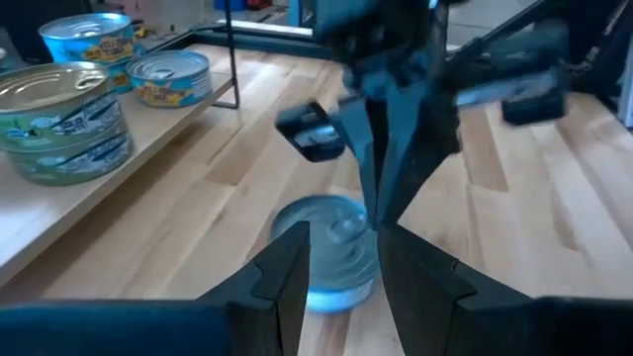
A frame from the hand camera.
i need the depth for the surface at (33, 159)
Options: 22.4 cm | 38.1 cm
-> 22.4 cm
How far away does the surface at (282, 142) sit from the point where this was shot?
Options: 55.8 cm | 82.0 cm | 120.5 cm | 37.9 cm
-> 37.9 cm
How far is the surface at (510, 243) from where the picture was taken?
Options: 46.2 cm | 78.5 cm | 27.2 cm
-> 27.2 cm
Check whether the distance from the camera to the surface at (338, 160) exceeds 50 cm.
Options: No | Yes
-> No
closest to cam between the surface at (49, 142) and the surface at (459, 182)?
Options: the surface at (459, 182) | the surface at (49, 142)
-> the surface at (49, 142)
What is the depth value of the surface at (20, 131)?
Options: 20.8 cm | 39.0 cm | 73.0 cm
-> 20.8 cm
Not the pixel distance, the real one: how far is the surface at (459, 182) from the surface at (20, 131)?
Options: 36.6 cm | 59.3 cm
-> 36.6 cm
